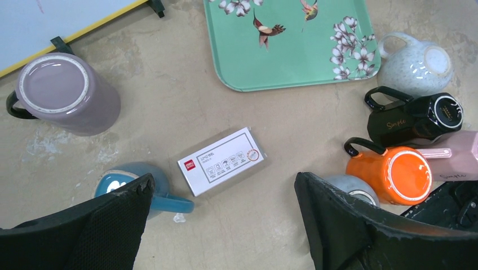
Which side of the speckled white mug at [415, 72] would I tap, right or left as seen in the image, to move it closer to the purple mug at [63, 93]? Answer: Right.
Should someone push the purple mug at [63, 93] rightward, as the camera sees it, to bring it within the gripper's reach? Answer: Yes.
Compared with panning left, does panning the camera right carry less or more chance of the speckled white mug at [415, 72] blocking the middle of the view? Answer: More.
